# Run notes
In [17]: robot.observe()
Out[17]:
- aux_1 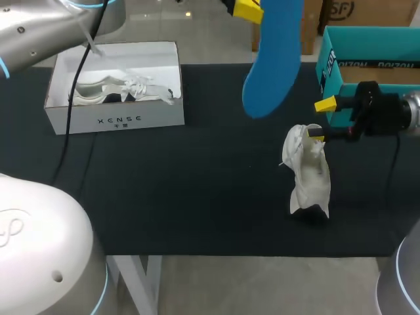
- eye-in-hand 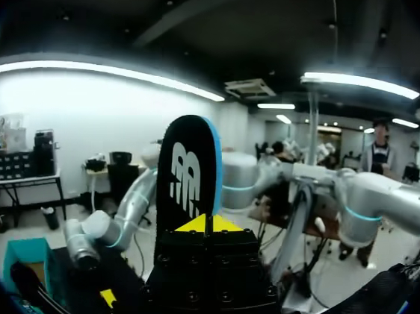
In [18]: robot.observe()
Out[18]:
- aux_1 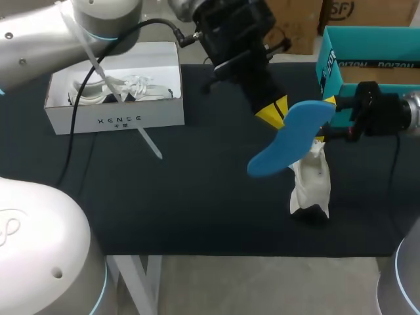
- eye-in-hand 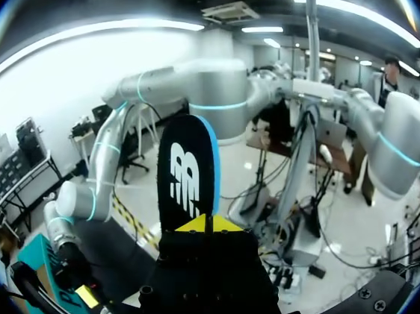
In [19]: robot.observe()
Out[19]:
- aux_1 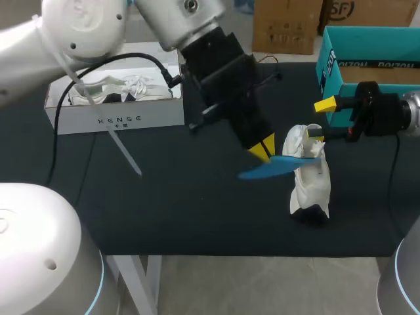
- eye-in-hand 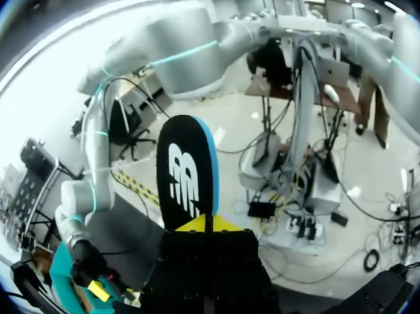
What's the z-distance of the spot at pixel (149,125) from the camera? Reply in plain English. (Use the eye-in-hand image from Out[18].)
I'd say 10.6 feet.

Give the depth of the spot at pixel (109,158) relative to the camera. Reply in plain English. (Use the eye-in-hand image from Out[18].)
About 1.4 feet.

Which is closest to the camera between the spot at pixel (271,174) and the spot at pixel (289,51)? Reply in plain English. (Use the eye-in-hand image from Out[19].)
That would be the spot at pixel (289,51).

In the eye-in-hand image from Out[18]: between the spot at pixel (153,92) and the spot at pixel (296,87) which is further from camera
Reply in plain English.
That's the spot at pixel (296,87).

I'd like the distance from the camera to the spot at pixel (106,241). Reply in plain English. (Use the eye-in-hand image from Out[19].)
About 1.8 feet from the camera.

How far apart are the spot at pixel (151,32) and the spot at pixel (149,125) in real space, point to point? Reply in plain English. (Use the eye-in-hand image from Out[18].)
~7.4 feet

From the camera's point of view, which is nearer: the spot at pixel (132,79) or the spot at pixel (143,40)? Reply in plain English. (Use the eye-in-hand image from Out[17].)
It looks like the spot at pixel (143,40) is nearer.

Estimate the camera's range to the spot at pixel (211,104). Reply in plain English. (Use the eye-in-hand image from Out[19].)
About 8.1 feet from the camera.

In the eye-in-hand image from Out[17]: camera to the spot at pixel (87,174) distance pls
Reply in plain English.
7.4 feet from the camera.

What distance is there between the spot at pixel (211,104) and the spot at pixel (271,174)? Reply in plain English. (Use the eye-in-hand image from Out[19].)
Straight line: 5.8 feet.

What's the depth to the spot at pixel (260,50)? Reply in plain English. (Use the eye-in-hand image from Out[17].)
The camera is 8.8 feet from the spot at pixel (260,50).

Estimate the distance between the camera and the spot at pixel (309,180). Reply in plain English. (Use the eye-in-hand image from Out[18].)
Close to 5.5 feet.

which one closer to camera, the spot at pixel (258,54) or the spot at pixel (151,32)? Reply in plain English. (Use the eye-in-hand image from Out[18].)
The closer one is the spot at pixel (151,32).

